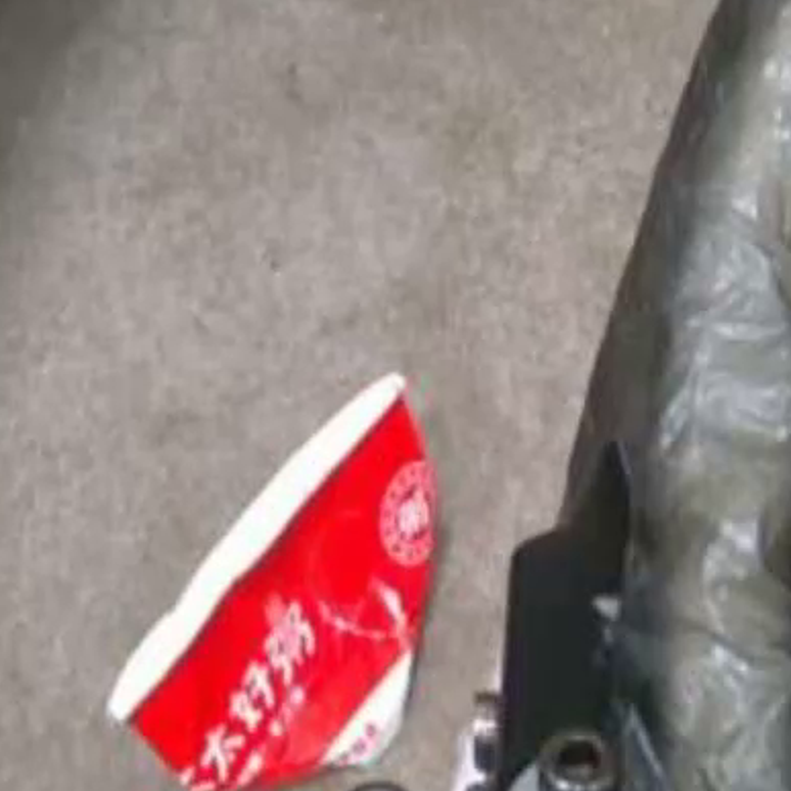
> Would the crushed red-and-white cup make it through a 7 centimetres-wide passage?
No
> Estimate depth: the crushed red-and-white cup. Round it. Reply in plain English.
The crushed red-and-white cup has a depth from the camera of 45 centimetres.
